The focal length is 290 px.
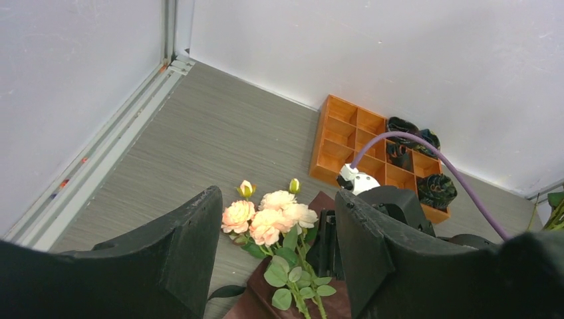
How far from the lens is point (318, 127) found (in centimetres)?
76.1

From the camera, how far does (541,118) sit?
713 millimetres

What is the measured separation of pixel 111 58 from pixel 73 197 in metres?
0.27

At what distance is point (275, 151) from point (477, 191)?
0.61m

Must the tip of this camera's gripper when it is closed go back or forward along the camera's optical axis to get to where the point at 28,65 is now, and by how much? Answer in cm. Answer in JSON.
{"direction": "forward", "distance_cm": 22.9}

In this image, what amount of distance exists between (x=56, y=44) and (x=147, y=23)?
0.846 ft

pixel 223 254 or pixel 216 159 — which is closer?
pixel 223 254

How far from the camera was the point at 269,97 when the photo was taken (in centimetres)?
78.0

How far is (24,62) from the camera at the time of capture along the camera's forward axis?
37.1 cm

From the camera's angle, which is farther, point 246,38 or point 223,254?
point 246,38

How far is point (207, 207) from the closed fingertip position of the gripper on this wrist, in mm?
42

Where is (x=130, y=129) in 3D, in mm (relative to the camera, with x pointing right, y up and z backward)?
(-317, 66, -596)

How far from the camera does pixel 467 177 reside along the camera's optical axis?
85.9 cm

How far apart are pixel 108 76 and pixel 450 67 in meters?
0.75

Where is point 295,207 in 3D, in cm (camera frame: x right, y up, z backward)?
(2.6, -8.5, -53.8)

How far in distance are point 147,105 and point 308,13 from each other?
418 mm

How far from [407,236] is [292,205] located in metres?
0.46

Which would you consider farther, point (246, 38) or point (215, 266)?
point (246, 38)

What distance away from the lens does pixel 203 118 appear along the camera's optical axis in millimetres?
664

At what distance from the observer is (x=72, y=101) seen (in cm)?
49.2

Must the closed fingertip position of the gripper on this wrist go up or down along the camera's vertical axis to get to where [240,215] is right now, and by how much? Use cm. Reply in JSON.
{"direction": "down", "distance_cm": 7.5}

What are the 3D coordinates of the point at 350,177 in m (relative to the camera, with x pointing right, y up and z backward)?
(0.097, -0.023, -0.404)

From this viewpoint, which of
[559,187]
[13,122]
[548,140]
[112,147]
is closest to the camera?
[13,122]

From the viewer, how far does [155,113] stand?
632mm

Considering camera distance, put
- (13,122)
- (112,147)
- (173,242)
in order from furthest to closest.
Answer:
(112,147), (13,122), (173,242)

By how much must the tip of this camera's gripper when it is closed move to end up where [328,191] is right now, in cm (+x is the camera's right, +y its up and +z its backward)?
(10.8, -5.1, -50.4)

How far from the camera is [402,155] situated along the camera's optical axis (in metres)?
0.70
